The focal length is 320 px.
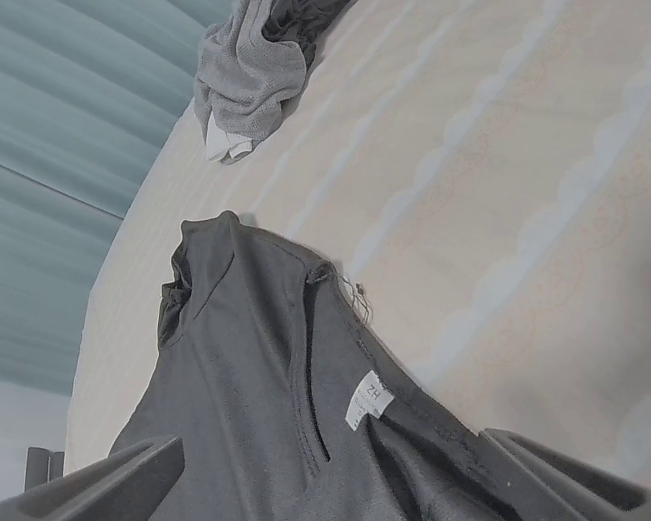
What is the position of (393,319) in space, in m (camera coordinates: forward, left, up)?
(0.157, -0.034, -0.029)

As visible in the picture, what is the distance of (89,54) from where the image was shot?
1034mm

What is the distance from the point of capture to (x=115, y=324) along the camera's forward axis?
0.630m

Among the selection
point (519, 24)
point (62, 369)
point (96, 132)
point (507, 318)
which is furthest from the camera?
point (62, 369)

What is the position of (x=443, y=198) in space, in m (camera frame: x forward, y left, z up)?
(0.162, -0.061, 0.032)

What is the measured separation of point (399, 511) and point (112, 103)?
1.645 meters

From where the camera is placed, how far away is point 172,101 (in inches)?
50.75

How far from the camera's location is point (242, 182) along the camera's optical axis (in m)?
0.358

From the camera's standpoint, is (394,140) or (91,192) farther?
(91,192)

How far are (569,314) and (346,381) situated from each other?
108 millimetres

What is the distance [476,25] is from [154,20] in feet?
4.804

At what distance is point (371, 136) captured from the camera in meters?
0.224

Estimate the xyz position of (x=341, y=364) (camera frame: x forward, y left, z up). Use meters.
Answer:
(0.167, -0.009, -0.056)

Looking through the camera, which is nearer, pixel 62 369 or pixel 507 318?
pixel 507 318

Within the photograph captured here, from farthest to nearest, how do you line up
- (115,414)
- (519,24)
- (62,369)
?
(62,369)
(115,414)
(519,24)

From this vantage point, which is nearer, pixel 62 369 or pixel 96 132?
pixel 96 132

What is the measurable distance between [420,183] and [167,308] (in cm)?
30.0

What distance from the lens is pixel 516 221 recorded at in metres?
0.129

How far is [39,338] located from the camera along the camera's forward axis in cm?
163.9

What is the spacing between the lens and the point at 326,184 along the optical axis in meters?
0.240

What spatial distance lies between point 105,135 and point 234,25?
130.9cm

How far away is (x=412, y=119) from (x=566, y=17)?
4.62 inches

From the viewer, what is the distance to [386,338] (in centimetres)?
15.6
